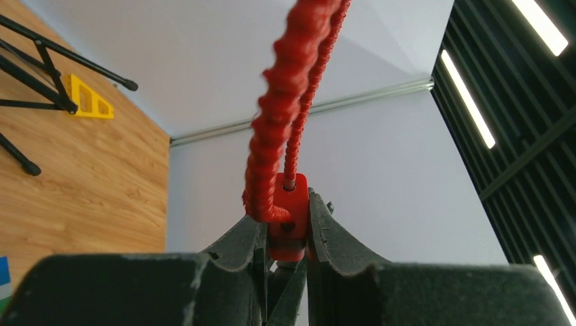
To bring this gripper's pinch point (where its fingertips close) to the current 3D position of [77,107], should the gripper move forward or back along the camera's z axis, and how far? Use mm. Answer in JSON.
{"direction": "forward", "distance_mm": 399}

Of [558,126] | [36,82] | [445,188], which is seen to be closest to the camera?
[36,82]

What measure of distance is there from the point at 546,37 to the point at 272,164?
2.61m

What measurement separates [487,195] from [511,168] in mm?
524

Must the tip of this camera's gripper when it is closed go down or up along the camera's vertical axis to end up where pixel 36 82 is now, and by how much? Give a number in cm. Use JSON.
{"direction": "up", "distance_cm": 15.4}

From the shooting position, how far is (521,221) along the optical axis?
7.958ft

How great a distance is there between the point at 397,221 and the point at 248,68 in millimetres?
613

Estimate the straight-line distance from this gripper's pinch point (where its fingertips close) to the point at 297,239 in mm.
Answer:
39

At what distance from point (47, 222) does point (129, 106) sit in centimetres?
41.9

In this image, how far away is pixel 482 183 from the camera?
287.9 cm

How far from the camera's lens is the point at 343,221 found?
86.9 centimetres

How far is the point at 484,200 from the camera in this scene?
2864 millimetres

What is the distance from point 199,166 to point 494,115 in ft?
8.39

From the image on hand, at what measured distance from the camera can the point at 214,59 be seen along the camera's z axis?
2.618 feet

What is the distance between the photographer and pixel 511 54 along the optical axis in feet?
7.27

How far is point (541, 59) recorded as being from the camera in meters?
2.02

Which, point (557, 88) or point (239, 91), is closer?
point (239, 91)

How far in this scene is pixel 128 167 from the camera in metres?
0.78

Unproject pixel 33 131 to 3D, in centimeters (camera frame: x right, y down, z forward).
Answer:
(-48.1, -6.4, 53.7)

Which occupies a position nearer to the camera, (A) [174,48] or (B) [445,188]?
(A) [174,48]

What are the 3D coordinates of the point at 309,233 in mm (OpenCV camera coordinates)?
(5, 23, 99)

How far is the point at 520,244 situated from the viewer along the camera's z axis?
2.49 m

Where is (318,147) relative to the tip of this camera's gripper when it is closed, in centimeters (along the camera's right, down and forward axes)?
(8.7, -8.0, 83.7)

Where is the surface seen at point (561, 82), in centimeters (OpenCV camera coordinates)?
(173.8, -54.1, 188.4)

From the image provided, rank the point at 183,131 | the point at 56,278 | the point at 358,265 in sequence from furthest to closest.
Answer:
the point at 183,131 > the point at 358,265 > the point at 56,278

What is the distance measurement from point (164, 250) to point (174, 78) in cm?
50.4

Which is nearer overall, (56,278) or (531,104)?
(56,278)
